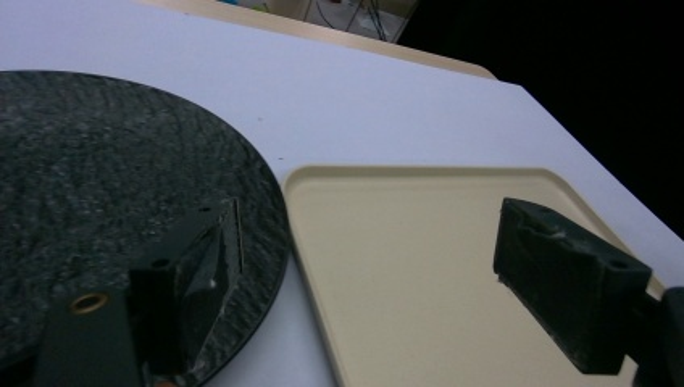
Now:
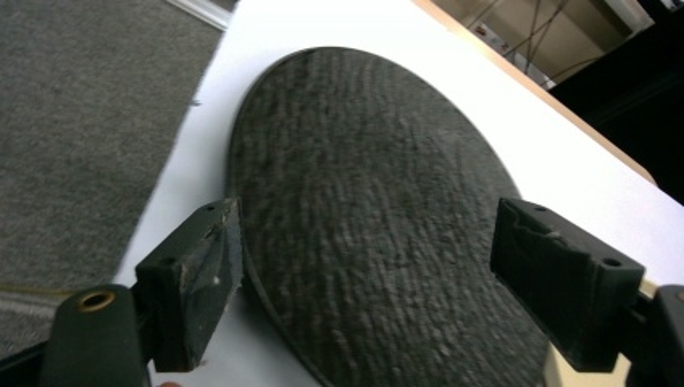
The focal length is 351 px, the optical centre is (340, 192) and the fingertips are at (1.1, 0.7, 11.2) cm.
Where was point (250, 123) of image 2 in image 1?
out of view
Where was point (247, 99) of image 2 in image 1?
out of view
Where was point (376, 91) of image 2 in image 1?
[28, 107]
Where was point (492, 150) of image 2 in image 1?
[210, 113]
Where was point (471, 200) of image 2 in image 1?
[190, 172]
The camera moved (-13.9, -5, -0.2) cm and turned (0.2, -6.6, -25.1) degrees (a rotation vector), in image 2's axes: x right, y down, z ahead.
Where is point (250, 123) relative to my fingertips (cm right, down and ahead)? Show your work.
Match in image 1: out of view, so can't triangulate
Estimated depth ≈ 14.4 cm
Right of the camera = (x - centre x) × depth / focal length = (250 - 340) × 14.4 / 351 = -3.7 cm
Down from the camera = (y - centre y) × depth / focal length = (123 - 192) × 14.4 / 351 = -2.8 cm
Offset = (right, down, depth) - fingertips = (-3.7, -2.8, 14.4) - (1.1, 0.7, 11.2) = (-4.8, -3.5, 3.2) cm
Between the fingers? no
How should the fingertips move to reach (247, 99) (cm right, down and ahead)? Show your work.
Match in image 1: out of view, so can't triangulate
Estimated depth ≈ 14.5 cm
Right of the camera = (x - centre x) × depth / focal length = (247 - 340) × 14.5 / 351 = -3.8 cm
Down from the camera = (y - centre y) × depth / focal length = (99 - 192) × 14.5 / 351 = -3.8 cm
Offset = (right, down, depth) - fingertips = (-3.8, -3.8, 14.5) - (1.1, 0.7, 11.2) = (-4.9, -4.5, 3.3) cm
Between the fingers? no
